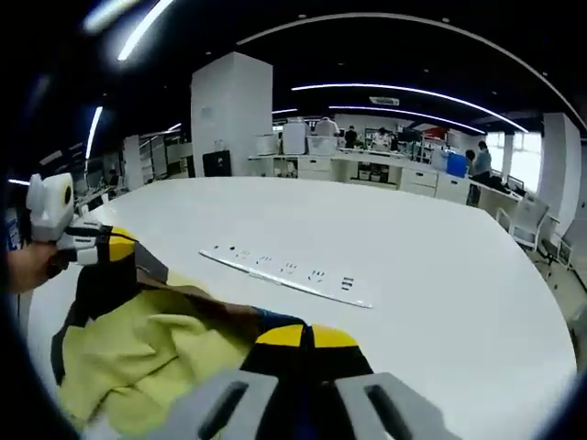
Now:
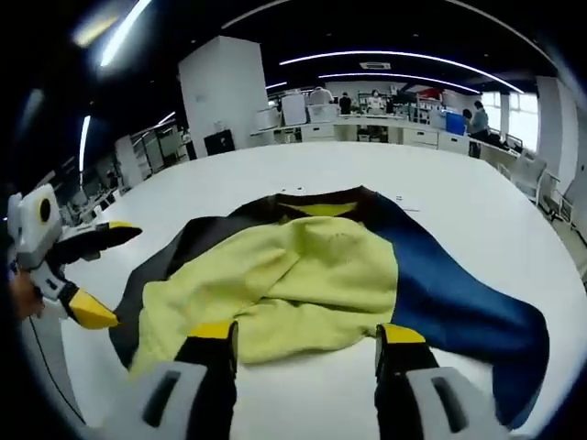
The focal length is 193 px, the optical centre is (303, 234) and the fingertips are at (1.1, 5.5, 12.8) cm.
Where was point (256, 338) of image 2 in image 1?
[127, 416]
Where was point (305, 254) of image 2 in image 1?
[178, 356]
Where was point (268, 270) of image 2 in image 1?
[136, 364]
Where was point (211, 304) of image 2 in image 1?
[98, 372]
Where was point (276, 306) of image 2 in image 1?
[144, 395]
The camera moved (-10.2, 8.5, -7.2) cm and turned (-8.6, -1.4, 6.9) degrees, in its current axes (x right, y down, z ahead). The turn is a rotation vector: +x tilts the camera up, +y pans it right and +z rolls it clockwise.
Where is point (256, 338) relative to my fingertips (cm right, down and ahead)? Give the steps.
Match in image 1: (127, 416)
Lens distortion: too large to triangulate
Estimated depth ≈ 14.5 cm
Right of the camera ≈ -4.0 cm
Down from the camera ≈ 8.9 cm
From the fingertips = (right, down, depth) - fingertips = (-4.0, 8.9, 14.5) - (1.1, 5.5, 12.8) = (-5.1, 3.4, 1.7) cm
Would closing now pinch that exact spot? no
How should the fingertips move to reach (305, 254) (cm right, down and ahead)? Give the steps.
Match in image 1: (178, 356)
Lens distortion: too large to triangulate
Estimated depth ≈ 21.6 cm
Right of the camera = (x - centre x) · depth / focal length = (305 - 303) · 21.6 / 193 = 0.2 cm
Down from the camera = (y - centre y) · depth / focal length = (254 - 234) · 21.6 / 193 = 2.2 cm
From the fingertips = (right, down, depth) - fingertips = (0.2, 2.2, 21.6) - (1.1, 5.5, 12.8) = (-0.9, -3.3, 8.8) cm
Would closing now pinch that exact spot? no
